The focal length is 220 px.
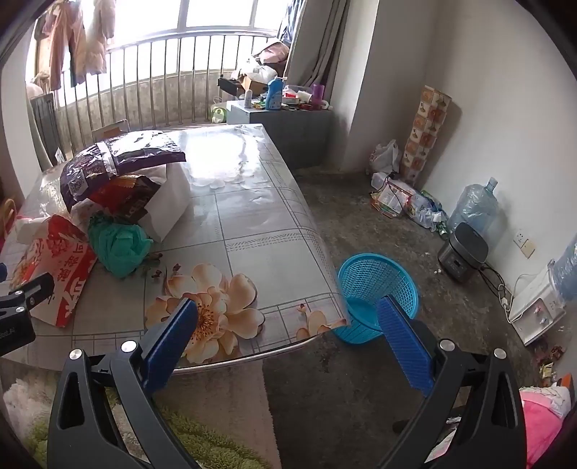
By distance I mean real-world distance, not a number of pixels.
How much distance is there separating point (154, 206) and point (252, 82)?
5.297ft

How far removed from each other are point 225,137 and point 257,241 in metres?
0.363

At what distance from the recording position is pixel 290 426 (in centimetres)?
45.9

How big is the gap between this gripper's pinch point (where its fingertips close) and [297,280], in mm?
108

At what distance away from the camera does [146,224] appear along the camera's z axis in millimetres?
227

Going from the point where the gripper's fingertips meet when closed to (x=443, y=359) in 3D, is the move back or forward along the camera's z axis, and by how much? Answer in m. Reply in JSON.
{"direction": "back", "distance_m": 0.074}

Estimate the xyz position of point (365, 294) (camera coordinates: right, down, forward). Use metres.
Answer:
(0.289, 0.206, 0.762)

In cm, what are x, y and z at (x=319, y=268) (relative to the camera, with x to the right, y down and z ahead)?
(3.8, 3.5, 25.4)

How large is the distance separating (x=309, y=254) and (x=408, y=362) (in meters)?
0.201

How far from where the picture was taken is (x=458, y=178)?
3.828 ft

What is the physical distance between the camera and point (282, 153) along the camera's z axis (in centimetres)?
127.8

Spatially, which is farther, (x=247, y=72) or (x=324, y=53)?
(x=247, y=72)

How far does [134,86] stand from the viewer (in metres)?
1.458

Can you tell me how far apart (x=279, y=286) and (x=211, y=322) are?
0.260ft

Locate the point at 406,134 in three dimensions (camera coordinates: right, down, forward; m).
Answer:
(0.924, -0.804, 1.389)

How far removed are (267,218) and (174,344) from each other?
0.779ft

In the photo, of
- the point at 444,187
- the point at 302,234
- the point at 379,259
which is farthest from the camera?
the point at 444,187

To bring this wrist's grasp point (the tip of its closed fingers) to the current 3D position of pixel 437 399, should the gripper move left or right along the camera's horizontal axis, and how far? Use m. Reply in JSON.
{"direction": "right", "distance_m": 0.041}

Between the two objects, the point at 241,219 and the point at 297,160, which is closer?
the point at 241,219

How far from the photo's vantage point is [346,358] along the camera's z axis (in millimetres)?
625

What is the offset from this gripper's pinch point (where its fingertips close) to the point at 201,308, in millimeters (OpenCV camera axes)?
(-83, 31, 67)

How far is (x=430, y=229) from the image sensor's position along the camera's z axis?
1.163m

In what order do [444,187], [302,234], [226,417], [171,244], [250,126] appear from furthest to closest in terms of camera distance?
[444,187], [250,126], [302,234], [171,244], [226,417]

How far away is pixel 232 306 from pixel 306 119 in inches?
49.78

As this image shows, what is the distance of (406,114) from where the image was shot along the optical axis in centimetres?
129.3

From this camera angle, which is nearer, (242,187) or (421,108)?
(242,187)

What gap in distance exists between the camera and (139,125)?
5.849ft
